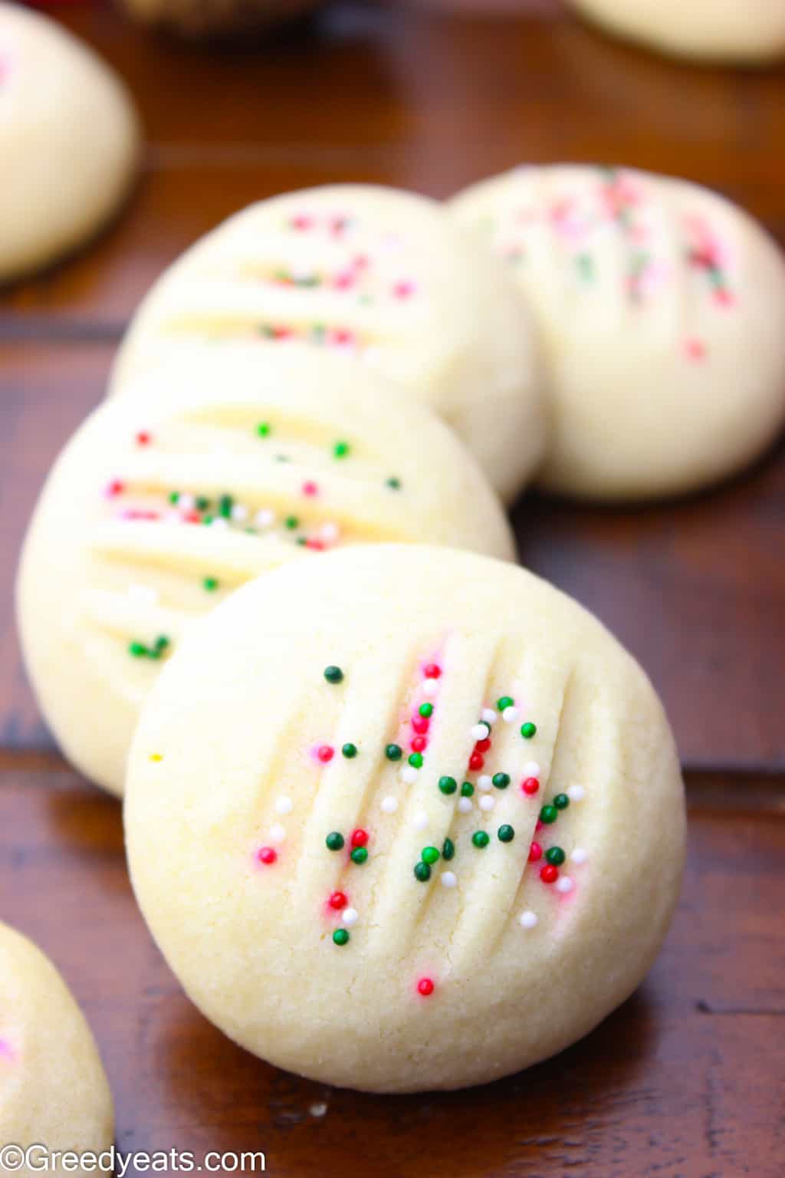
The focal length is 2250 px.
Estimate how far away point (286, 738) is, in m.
0.20
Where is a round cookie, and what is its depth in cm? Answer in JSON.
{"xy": [402, 817], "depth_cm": 19.5}
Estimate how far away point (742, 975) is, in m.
0.22
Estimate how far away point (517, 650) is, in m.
0.20
